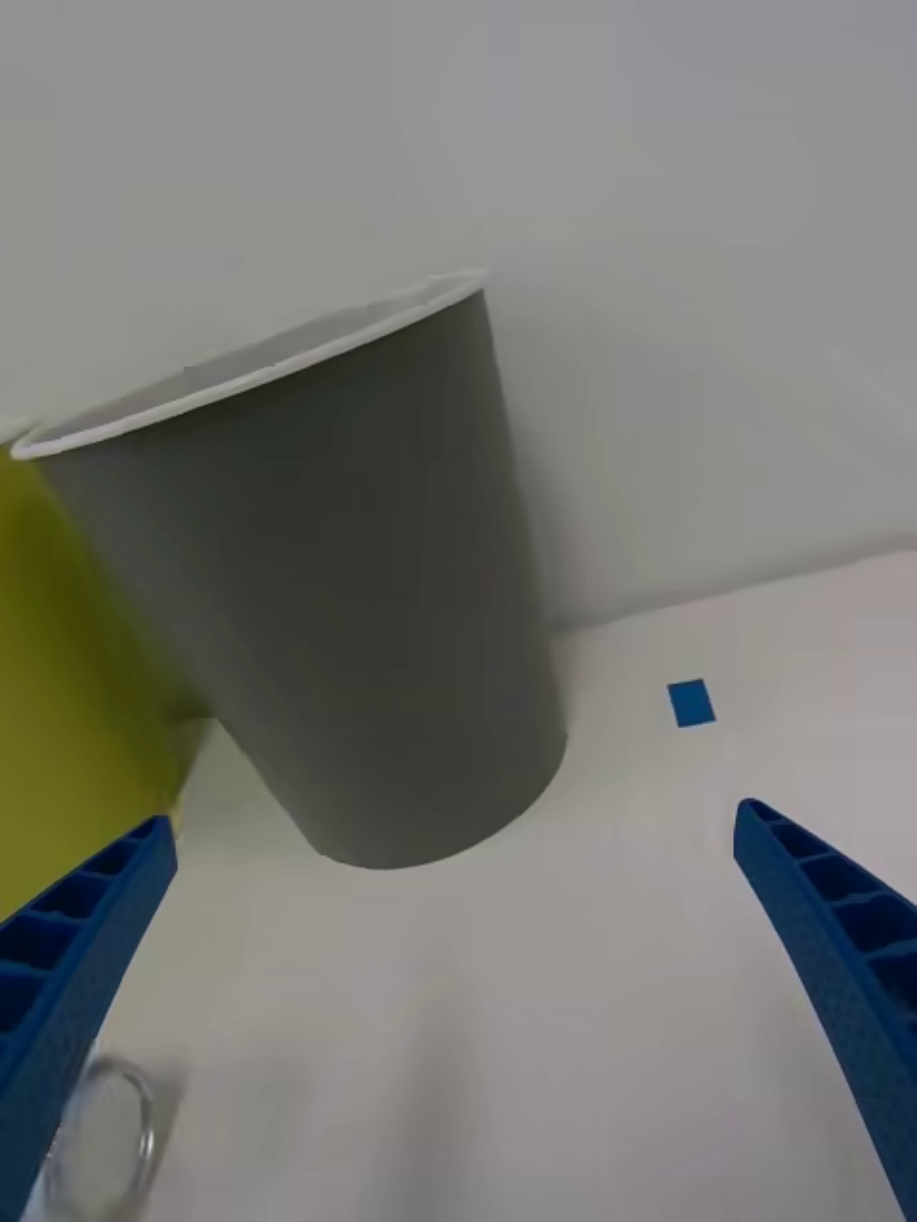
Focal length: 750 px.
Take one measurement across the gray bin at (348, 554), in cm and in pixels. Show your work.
Actual span ≈ 28.7 cm
Opposite edges: (242, 352), (438, 858)
Span in the image = √((438 − 242)² + (858 − 352)²) = 543 px
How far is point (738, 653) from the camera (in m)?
0.421
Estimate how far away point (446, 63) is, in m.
0.351
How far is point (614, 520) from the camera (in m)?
0.468
